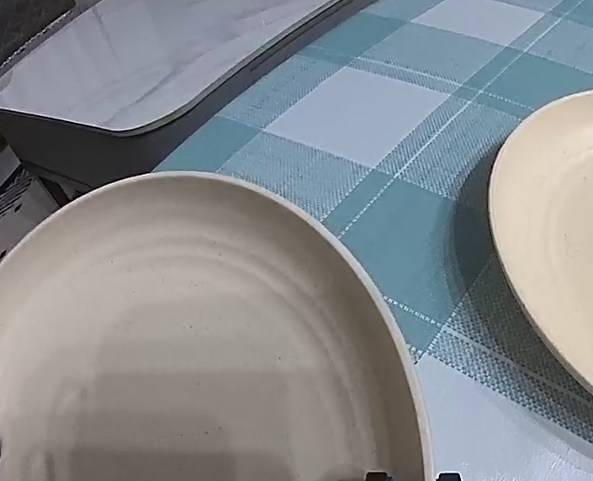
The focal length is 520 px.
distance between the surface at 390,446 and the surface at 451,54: 10 inches
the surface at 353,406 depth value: 5 inches
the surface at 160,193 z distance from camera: 7 inches
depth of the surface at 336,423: 5 inches
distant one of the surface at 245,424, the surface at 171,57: The surface at 171,57
